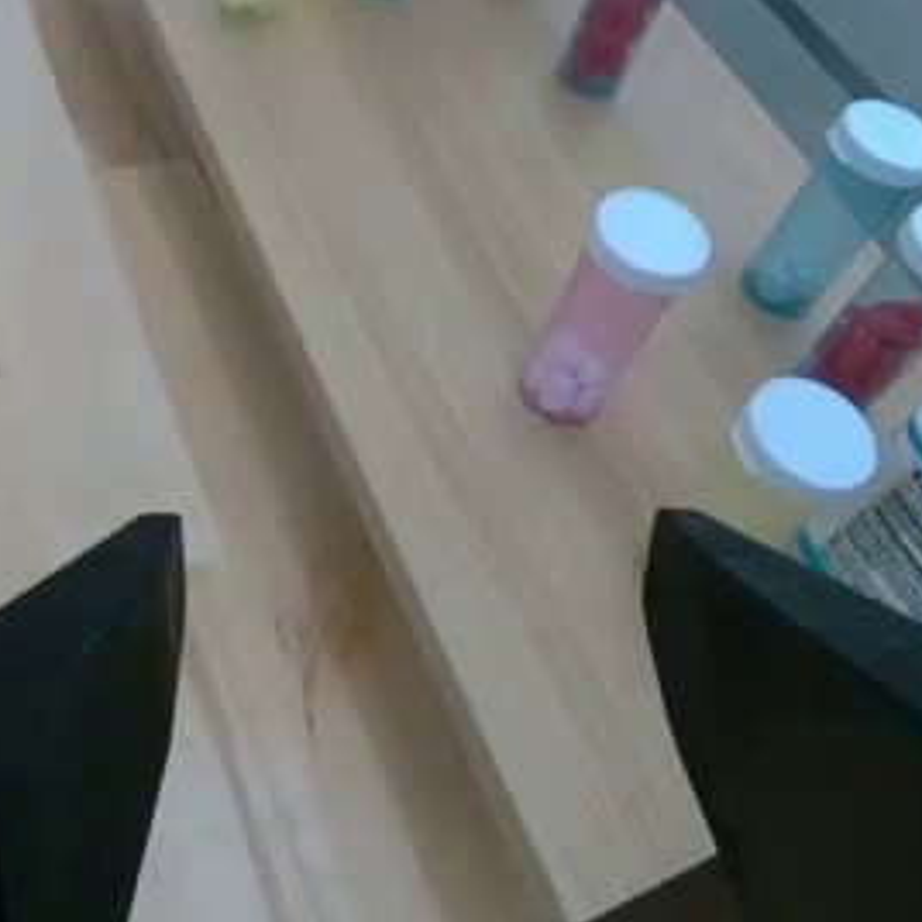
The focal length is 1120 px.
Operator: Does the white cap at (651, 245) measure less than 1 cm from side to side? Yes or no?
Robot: no
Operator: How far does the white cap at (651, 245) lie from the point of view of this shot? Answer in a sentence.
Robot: The distance from the camera to the white cap at (651, 245) is 24.5 cm.
